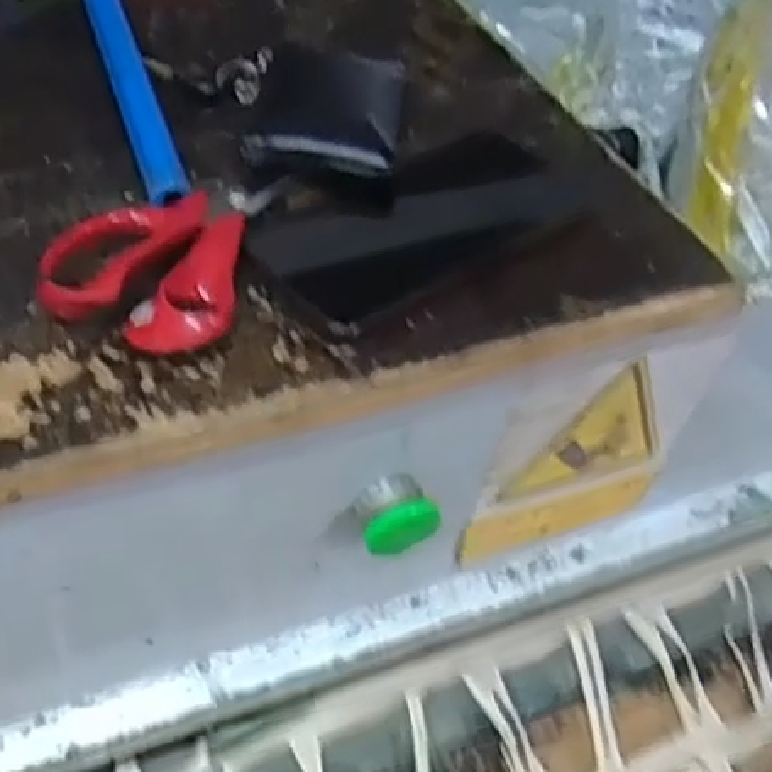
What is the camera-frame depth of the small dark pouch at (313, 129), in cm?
53.0
